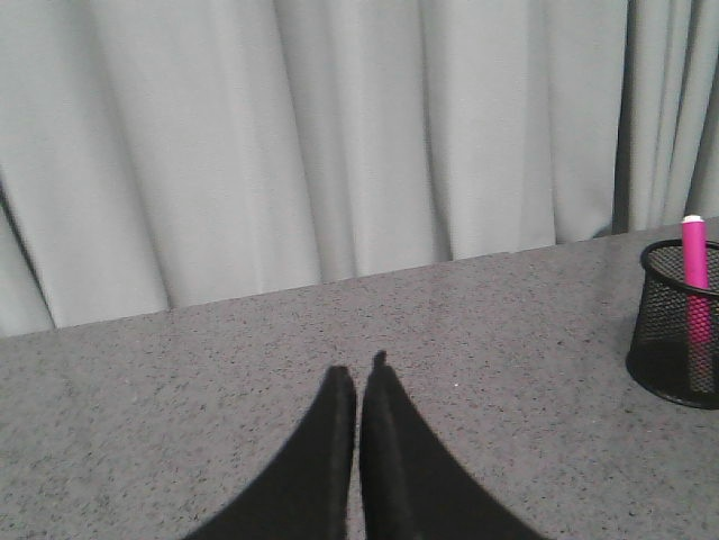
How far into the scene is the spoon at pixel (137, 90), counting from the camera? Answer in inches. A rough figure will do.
No spoon in view.

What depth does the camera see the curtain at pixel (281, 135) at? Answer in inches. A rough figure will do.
20

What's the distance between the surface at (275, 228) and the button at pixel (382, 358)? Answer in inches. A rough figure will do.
Not in frame.

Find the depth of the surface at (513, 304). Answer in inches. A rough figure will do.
21

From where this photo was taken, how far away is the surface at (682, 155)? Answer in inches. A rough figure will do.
27

